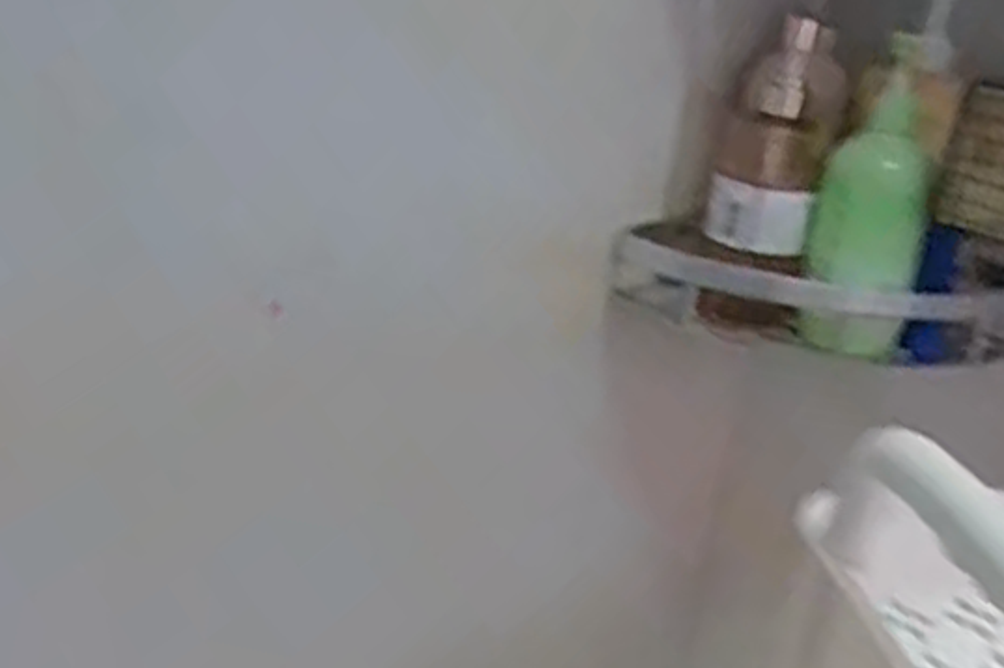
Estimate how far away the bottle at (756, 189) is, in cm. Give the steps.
Edges: (803, 14), (729, 326)
Real size ≈ 23.4 cm
Size in pixels = √((803 - 729)² + (326 - 14)²) = 321 px
Focal length ≈ 1160 px
Depth = focal length · real size / size in pixels = 1160 · 23.4 / 321 = 84.6 cm
